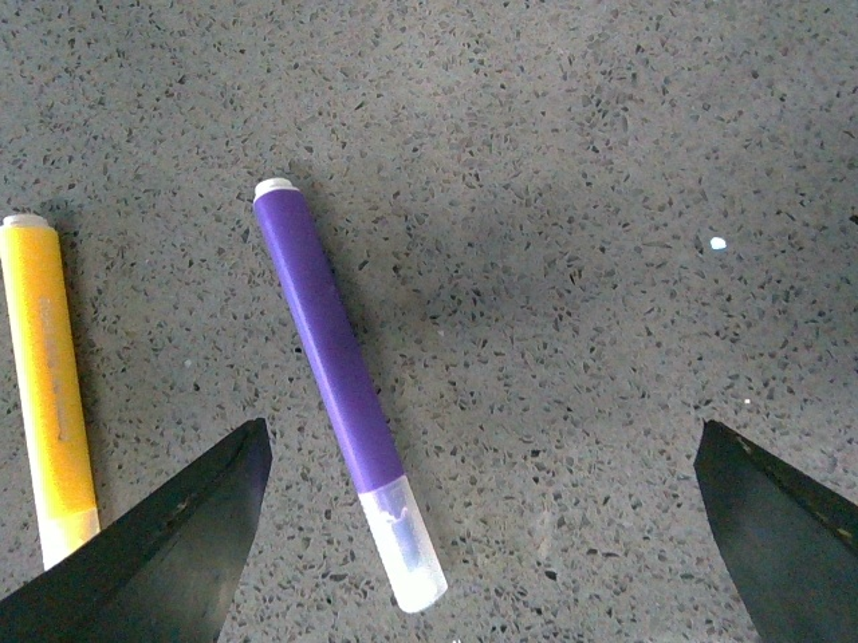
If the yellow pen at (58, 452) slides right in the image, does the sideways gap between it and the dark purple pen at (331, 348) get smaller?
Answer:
yes
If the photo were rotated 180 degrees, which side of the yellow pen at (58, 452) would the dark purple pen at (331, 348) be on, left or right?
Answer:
left
